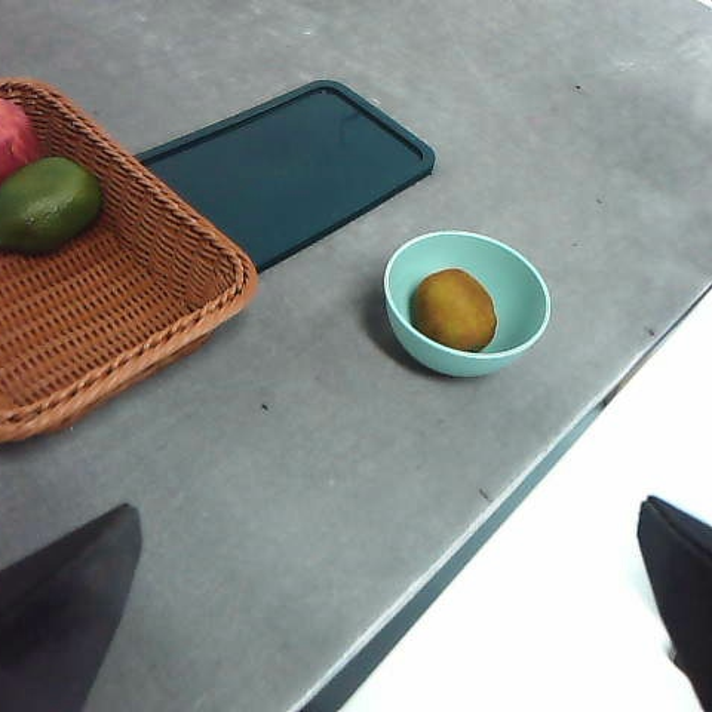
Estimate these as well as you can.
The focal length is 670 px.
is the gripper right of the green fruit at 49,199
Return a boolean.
True
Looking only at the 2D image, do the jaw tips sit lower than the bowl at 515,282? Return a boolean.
True.
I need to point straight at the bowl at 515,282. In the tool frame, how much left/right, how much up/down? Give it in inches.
Shift 3.6 in to the right and 2.2 in down.
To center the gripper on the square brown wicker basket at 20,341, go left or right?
Left, I think.
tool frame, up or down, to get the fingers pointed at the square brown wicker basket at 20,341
Go down.
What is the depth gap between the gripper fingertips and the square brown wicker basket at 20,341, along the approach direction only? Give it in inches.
The square brown wicker basket at 20,341: 12.4 in.
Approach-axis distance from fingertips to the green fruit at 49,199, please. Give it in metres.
Around 0.364 m forward.
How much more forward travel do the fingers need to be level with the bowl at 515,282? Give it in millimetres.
The bowl at 515,282: 392 mm.
